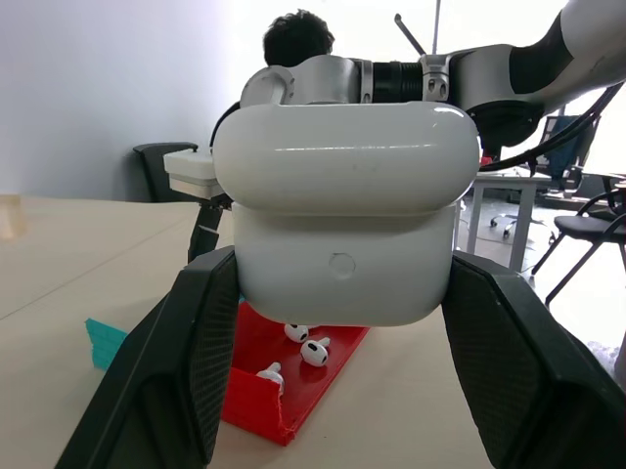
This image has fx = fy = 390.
[request] Identify whichever of the surface at (455, 125) and the surface at (377, 365) lies farther from the camera.
[reply] The surface at (377, 365)
[request] Identify whichever of the small round button near (341, 265) and the surface at (601, 40) lies farther from the camera.
[reply] The surface at (601, 40)
[request] Identify whichever of the surface at (479, 401) and the surface at (334, 425) lies farther from the camera.
[reply] The surface at (334, 425)
[request] Identify whichever of the surface at (55, 311) and the surface at (541, 93) lies farther from the camera.
[reply] The surface at (55, 311)
[request] What's the distance between the surface at (455, 125) and the small round button near (341, 265)?
[reply] 3.7 centimeters
[request] How much distance lies between the surface at (55, 311) and the surface at (334, 425), point to point?
[reply] 26.9 centimeters
[request] How far do you reckon the surface at (479, 401) is from the surface at (541, 93)?
[reply] 26.2 centimeters
